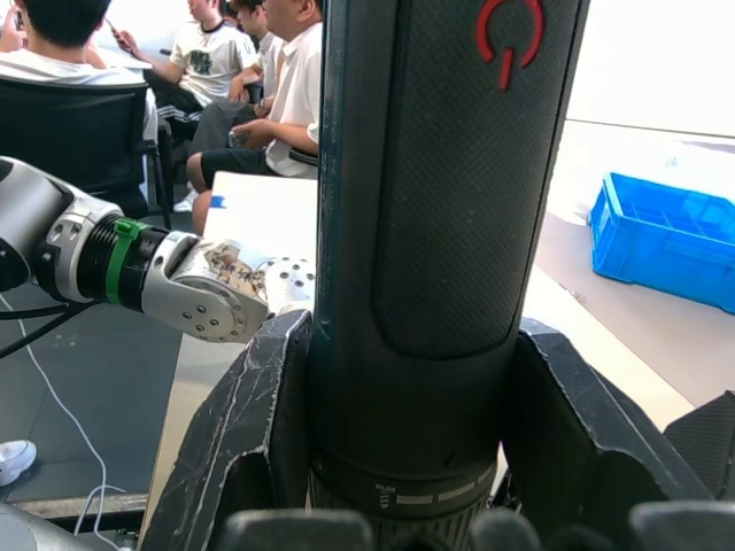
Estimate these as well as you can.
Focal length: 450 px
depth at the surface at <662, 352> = 42.2 centimeters
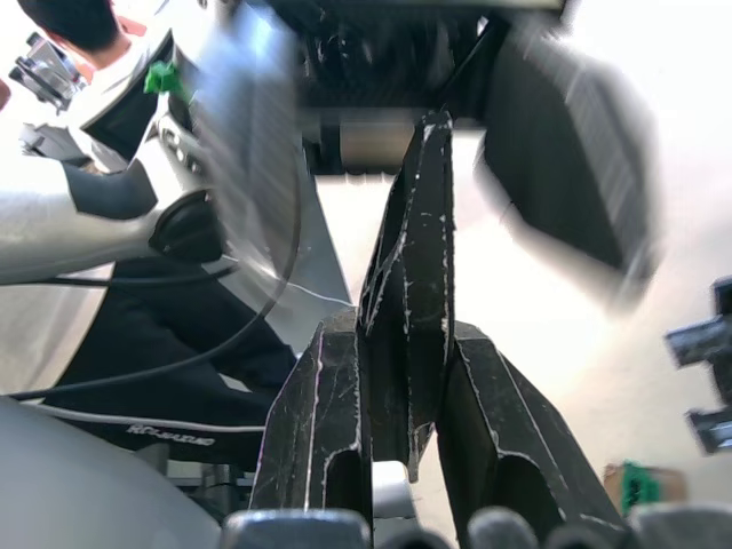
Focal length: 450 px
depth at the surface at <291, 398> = 6.5 centimeters
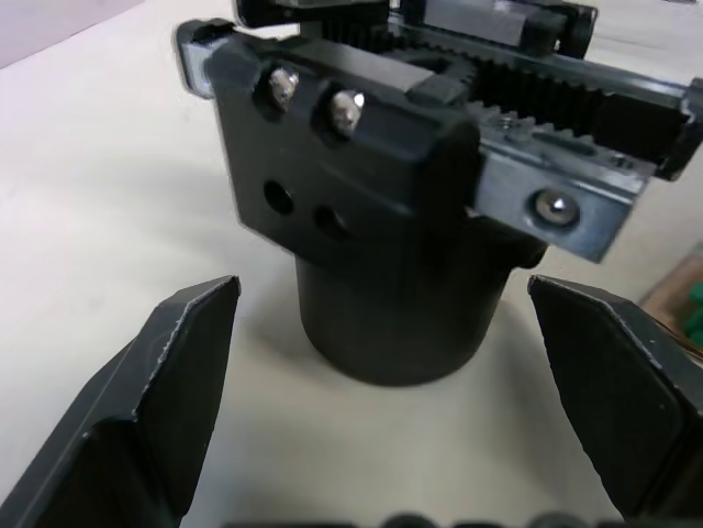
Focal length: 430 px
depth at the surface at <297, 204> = 7.1 centimeters
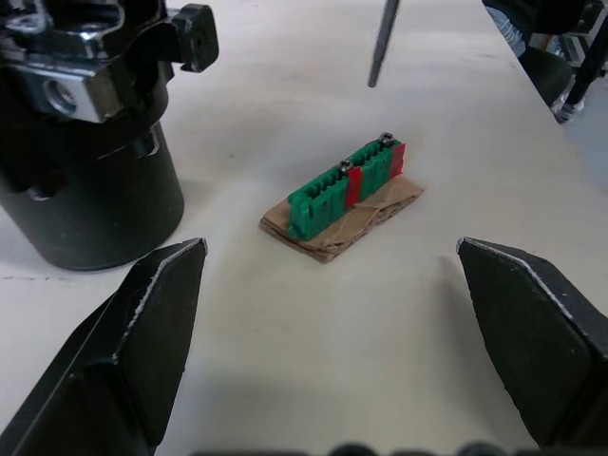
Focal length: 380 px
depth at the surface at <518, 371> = 7.6 centimeters
